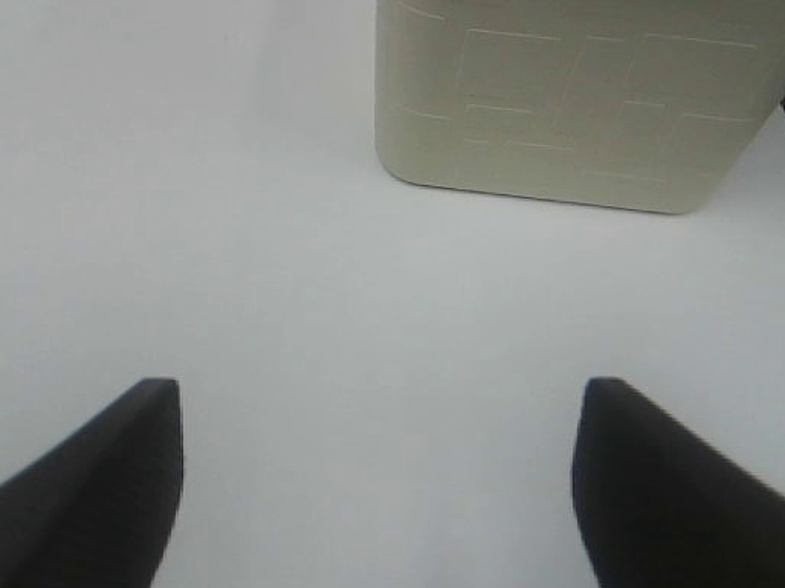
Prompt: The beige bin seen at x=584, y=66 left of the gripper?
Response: no

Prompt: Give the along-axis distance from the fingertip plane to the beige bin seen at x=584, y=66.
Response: 277 millimeters

